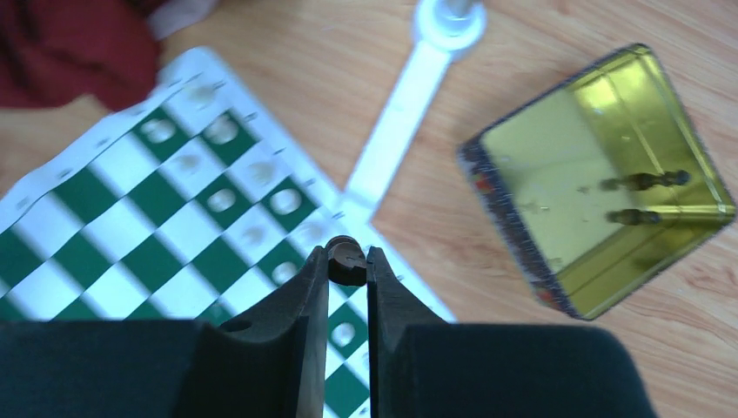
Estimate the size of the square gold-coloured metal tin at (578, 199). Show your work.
Real size ≈ 17.7 cm
Edges: (507, 242), (694, 130)
Size in the image = √((694 − 507)² + (242 − 130)²) = 218 px
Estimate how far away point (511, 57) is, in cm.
34.5
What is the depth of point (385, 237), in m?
0.325
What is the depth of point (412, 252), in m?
0.327
